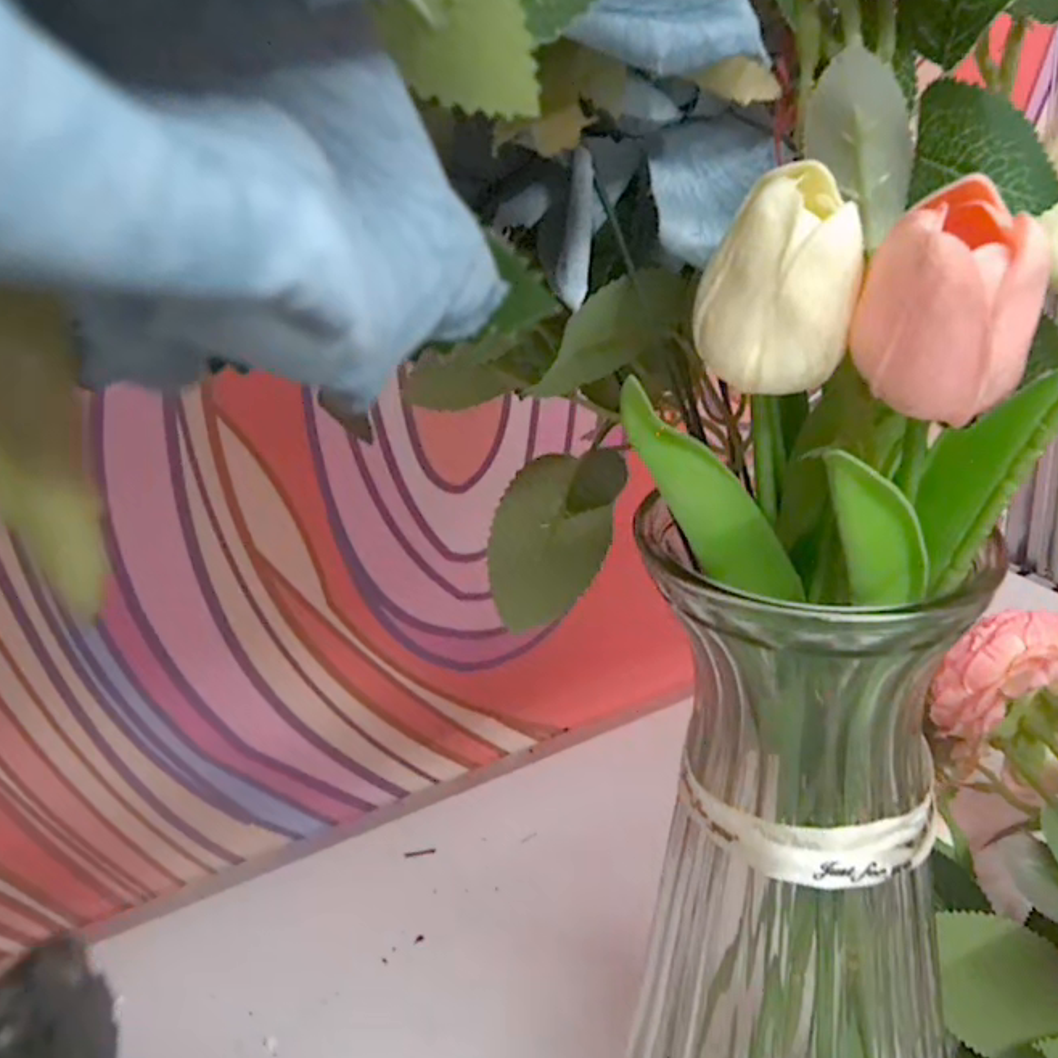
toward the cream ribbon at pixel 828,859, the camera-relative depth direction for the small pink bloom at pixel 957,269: farther
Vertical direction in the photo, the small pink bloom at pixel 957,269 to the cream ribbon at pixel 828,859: down.
